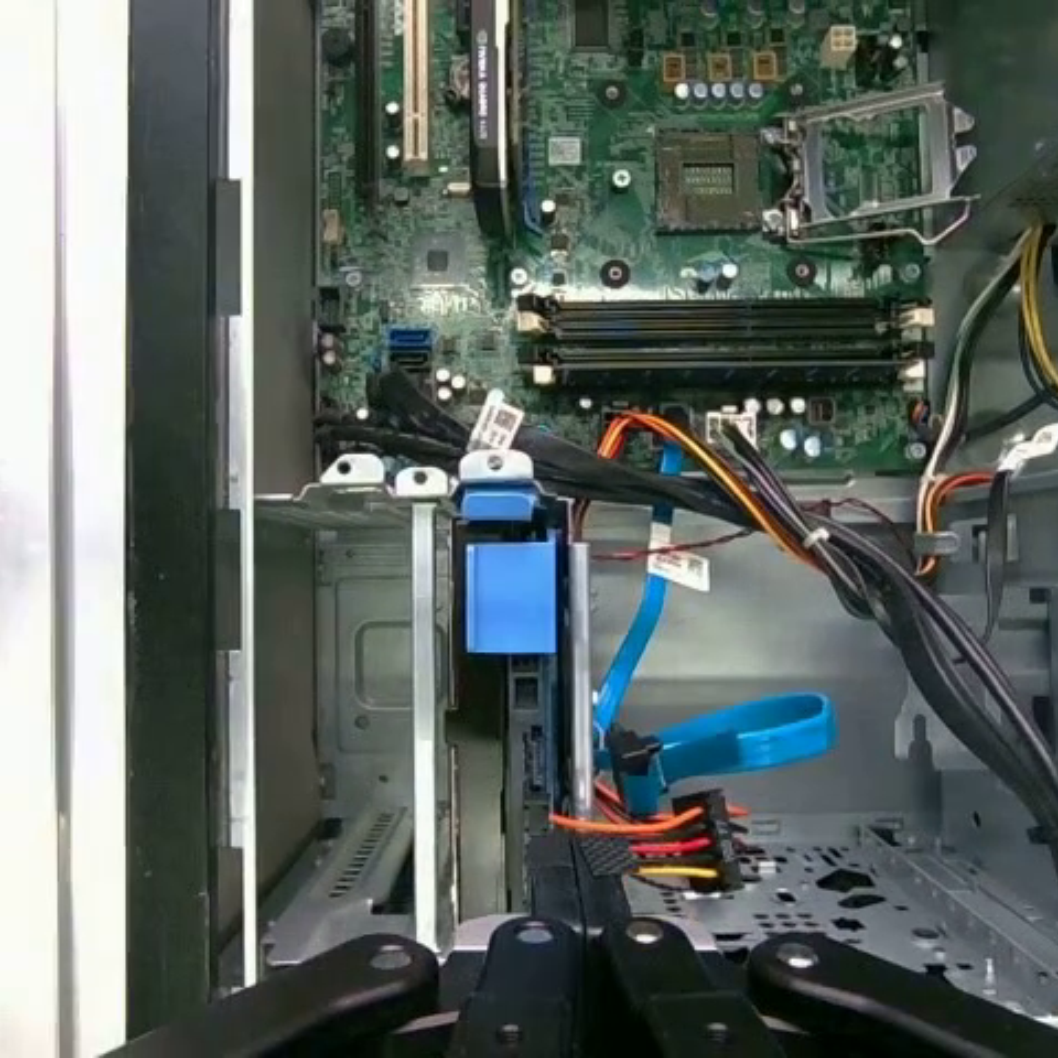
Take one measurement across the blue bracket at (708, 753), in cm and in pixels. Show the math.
Real size ≈ 5.9 cm
Opposite edges: (620, 785), (832, 710)
Size in pixels = √((832 - 620)² + (785 - 710)²) = 225 px
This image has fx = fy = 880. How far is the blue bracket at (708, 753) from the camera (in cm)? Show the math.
Depth = focal length · real size / size in pixels = 880 · 5.9 / 225 = 23.1 cm
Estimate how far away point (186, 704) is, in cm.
19.1
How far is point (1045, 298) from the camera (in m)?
0.357
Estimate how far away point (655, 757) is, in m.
0.234
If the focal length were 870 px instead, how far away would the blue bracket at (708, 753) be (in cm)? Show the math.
Depth = focal length · real size / size in pixels = 870 · 5.9 / 225 = 22.8 cm
